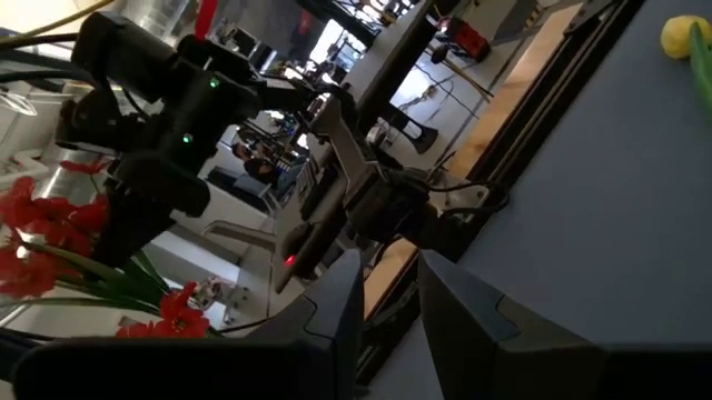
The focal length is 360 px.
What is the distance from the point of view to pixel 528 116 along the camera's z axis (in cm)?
47.6

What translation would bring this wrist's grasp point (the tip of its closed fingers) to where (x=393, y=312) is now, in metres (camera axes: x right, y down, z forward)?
(0.034, 0.127, 0.361)

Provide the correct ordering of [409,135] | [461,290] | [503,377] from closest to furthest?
[503,377]
[461,290]
[409,135]

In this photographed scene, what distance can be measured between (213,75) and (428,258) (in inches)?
12.41

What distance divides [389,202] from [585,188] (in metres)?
0.197

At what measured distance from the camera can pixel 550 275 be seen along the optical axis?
330 millimetres

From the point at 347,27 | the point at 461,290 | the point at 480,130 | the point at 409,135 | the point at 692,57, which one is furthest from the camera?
the point at 409,135

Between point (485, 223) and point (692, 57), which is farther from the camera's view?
point (485, 223)

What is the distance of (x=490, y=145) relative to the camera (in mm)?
498

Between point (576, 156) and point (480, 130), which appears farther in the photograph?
point (480, 130)

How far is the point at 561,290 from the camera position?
1.027ft

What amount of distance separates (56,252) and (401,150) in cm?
311.3

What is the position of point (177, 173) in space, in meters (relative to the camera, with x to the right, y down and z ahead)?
(-0.134, -0.020, 0.266)

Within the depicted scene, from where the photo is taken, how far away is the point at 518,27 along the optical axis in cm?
260.3

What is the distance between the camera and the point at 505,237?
40.4cm

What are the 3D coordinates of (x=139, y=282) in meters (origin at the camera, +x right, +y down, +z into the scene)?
(-0.178, 0.066, 0.291)

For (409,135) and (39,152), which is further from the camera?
(39,152)

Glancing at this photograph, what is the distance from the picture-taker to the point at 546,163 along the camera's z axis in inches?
16.04

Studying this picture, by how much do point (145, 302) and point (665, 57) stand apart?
52.2 cm

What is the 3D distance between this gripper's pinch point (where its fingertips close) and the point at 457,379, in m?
0.040

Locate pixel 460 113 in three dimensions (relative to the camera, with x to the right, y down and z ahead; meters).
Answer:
(0.764, -0.661, 2.721)

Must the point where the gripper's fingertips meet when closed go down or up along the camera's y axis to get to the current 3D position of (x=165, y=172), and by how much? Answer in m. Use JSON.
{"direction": "up", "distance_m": 0.039}

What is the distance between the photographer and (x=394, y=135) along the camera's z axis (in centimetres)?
343.3

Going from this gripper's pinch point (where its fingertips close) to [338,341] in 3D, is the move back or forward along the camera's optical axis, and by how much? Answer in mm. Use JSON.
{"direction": "back", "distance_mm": 50}

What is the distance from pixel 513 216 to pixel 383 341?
22.6cm

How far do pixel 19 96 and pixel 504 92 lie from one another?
13.696 ft

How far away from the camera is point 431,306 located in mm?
91
